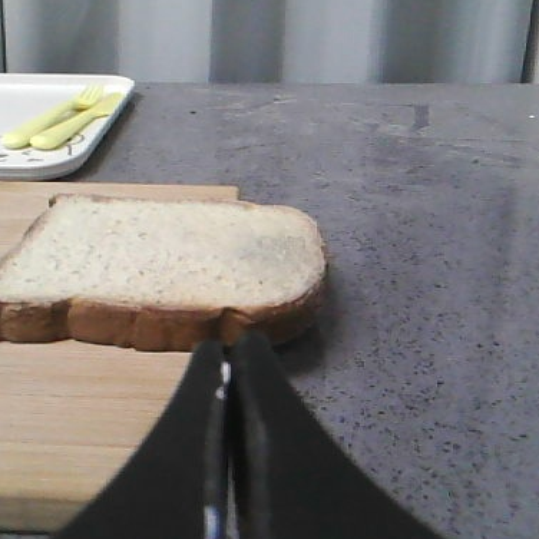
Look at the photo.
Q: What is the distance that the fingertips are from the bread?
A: 176 mm
